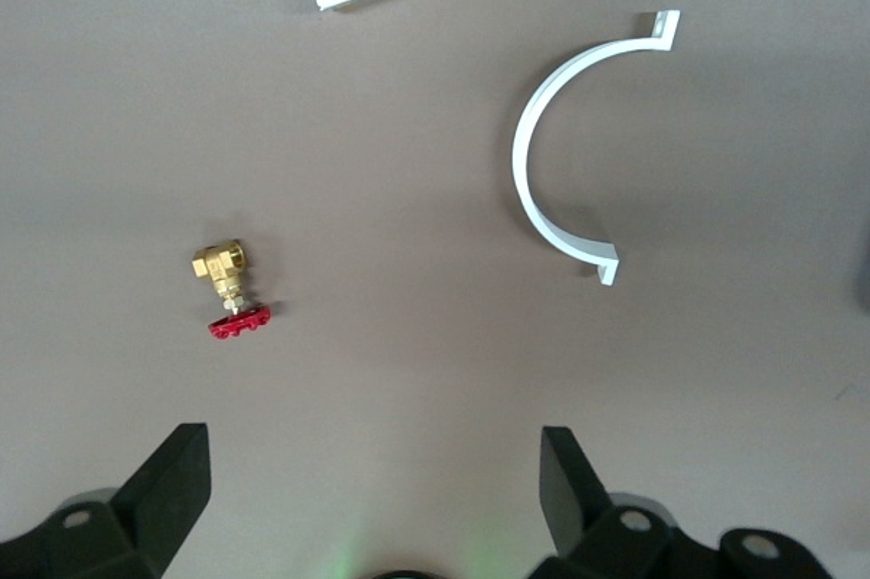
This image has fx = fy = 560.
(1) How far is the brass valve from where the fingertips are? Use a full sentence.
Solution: The distance separating the brass valve from the fingertips is 32.7 cm.
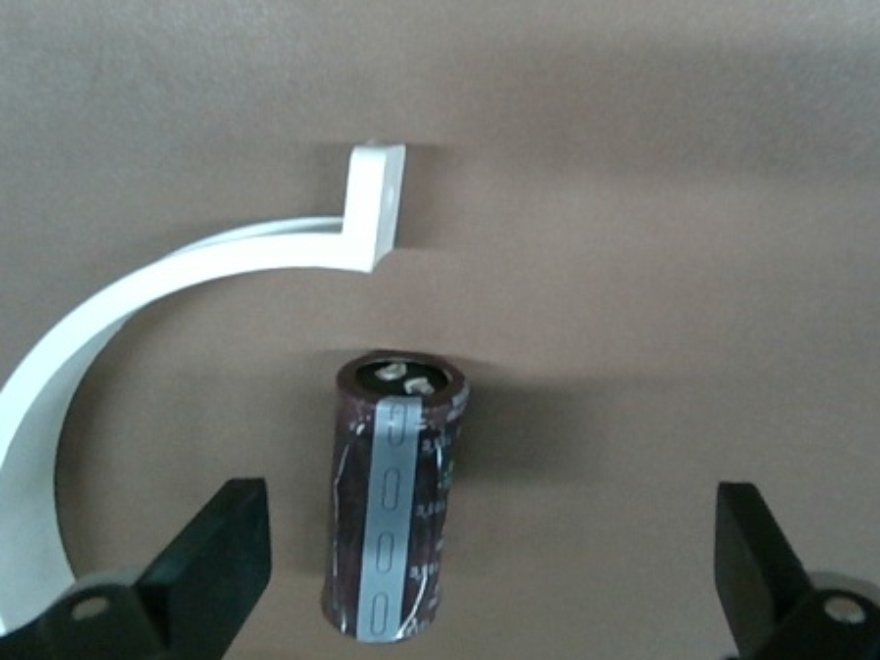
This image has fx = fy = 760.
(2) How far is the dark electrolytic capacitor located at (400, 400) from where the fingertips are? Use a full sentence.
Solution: The distance separating the dark electrolytic capacitor from the fingertips is 3.3 cm.
